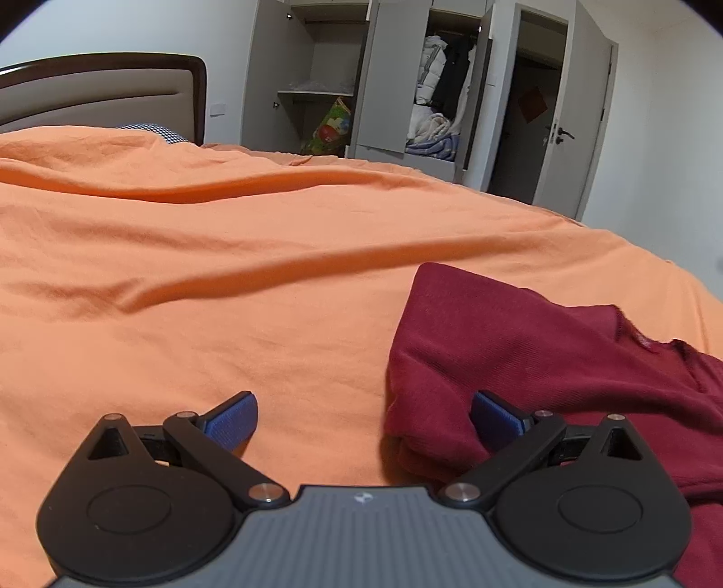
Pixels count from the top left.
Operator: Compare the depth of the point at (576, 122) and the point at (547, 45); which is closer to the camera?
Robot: It looks like the point at (576, 122) is nearer.
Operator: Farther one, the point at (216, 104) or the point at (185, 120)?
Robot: The point at (216, 104) is deeper.
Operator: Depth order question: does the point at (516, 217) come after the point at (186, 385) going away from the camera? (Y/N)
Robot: Y
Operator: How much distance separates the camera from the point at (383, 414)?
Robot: I'd say 0.15 metres.
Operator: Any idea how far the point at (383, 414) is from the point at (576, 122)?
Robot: About 2.43 metres, straight-line.
